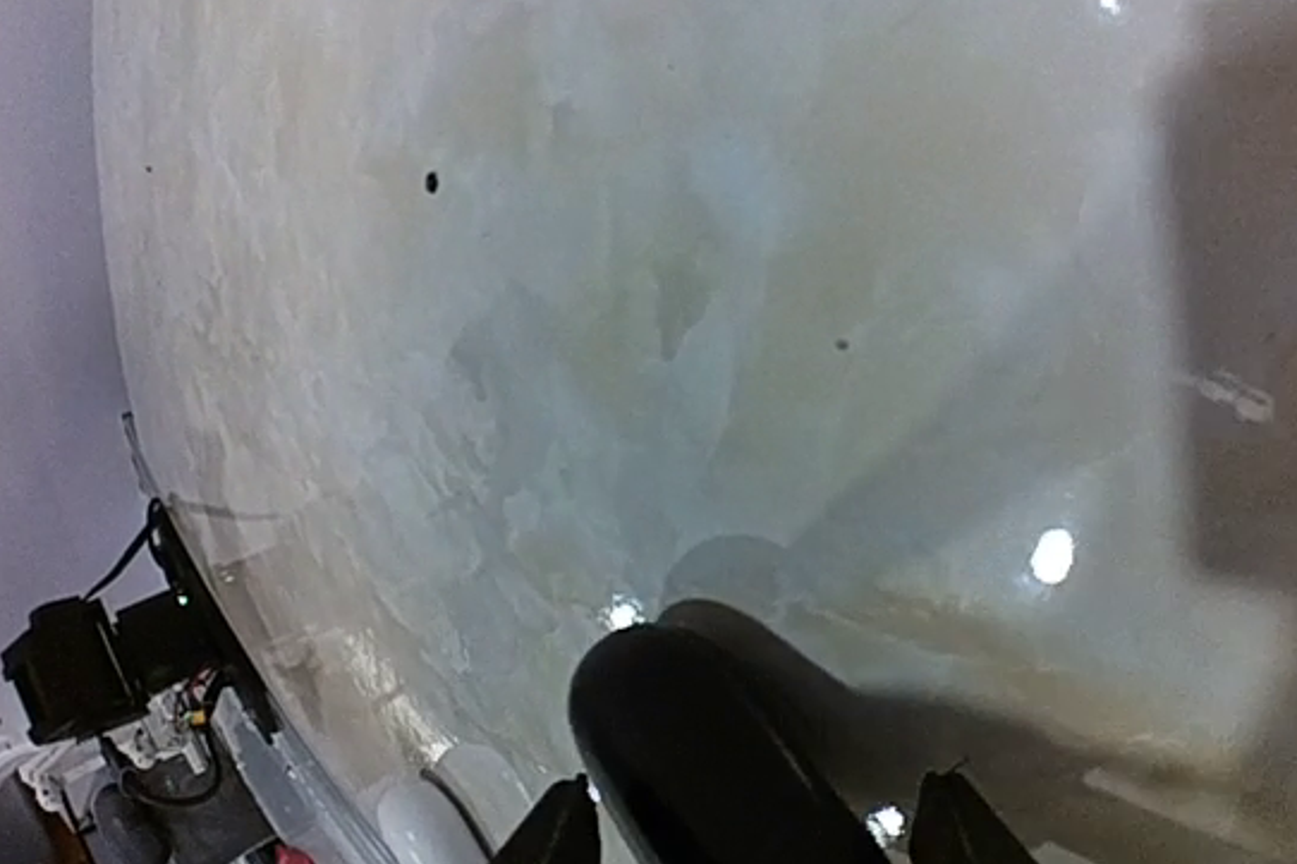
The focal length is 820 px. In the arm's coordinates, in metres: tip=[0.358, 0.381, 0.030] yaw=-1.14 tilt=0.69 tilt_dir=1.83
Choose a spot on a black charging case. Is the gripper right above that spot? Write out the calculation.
Black charging case: at (733, 807)
Going straight down, the gripper lands at: (757, 817)
Offset right in the image ≈ -0.002 m
Offset up in the image ≈ 0.003 m
Image right, in the arm's axes = (cos(yaw), sin(yaw)) = (cos(-1.14), sin(-1.14)) = (0.418, -0.909)
Image up, in the arm's axes = (-sin(yaw), cos(yaw)) = (0.909, 0.418)
Move = offset right * image right + offset up * image up = -0.002 * (0.418, -0.909) + 0.003 * (0.909, 0.418) = (0.002, 0.003) m
New position = tip + move = (0.358, 0.381) + (0.002, 0.003) = (0.360, 0.384) m
Length of the move = sqrt(0.002^2 + 0.003^2) = 0.004 m
Lined up (within 0.02 m)? 0.004 < 0.02, so yes
